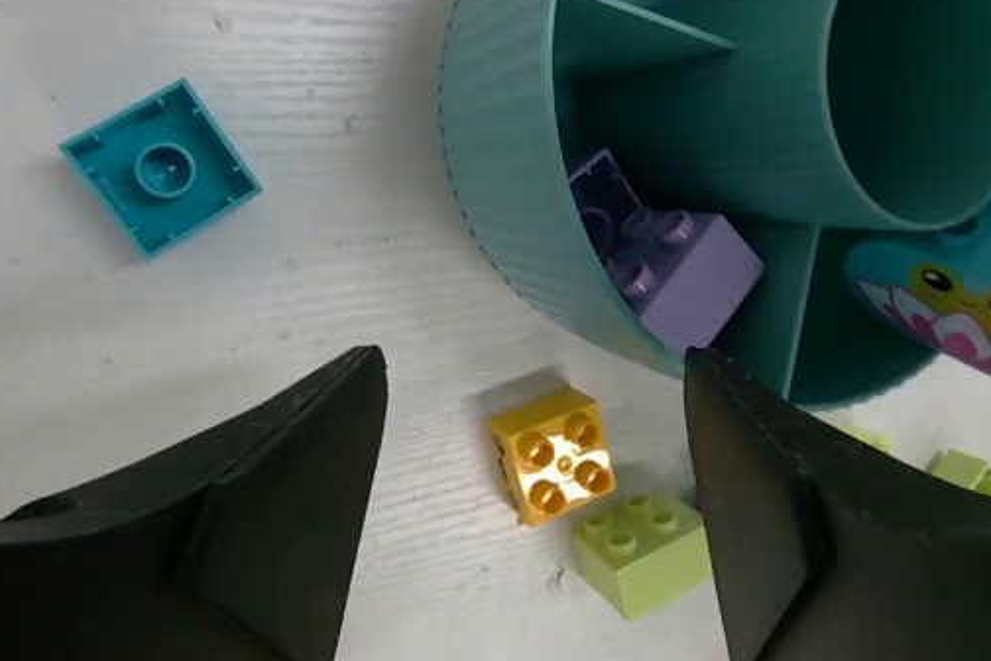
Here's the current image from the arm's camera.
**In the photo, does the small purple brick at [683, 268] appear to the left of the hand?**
No.

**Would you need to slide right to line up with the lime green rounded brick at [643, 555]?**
Yes.

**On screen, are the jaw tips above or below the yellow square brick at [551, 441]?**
Above.

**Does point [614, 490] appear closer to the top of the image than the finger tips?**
No.

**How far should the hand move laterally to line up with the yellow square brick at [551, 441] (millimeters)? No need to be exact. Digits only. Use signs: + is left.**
-3

